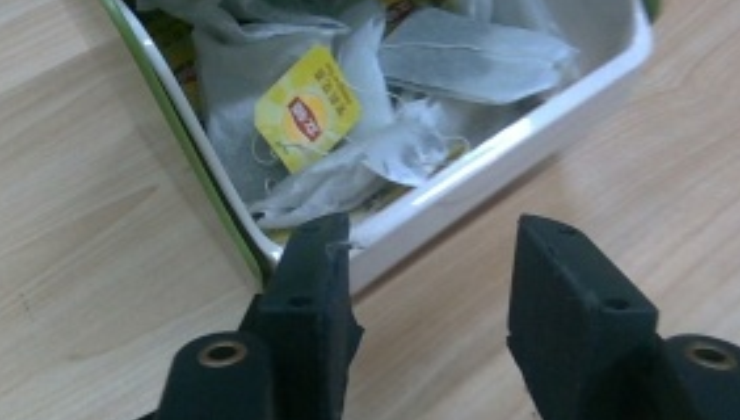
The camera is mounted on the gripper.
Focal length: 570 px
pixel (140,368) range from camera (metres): 0.192
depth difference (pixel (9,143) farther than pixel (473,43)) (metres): 0.079
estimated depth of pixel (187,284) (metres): 0.209
